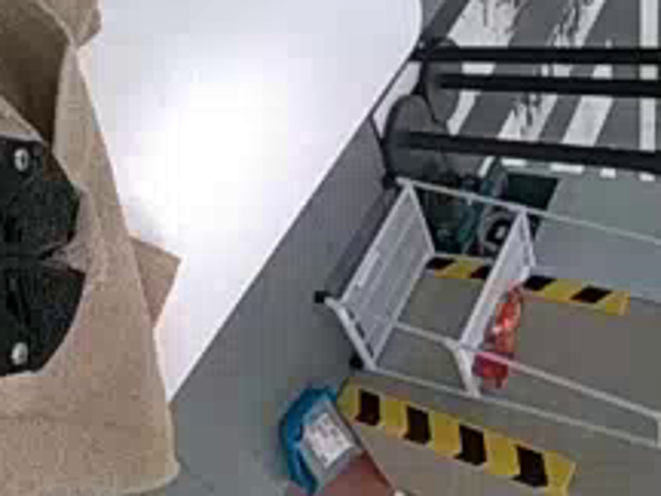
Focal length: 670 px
Along the camera's viewing axis, the spot at pixel 231,139 is 50 centimetres out.
The spot at pixel 139,96 lies at roughly 42 centimetres from the camera.
In camera coordinates, the spot at pixel 209,485 has a depth of 183 centimetres.
In this image, the depth of the spot at pixel 457,420 is roughly 214 centimetres.
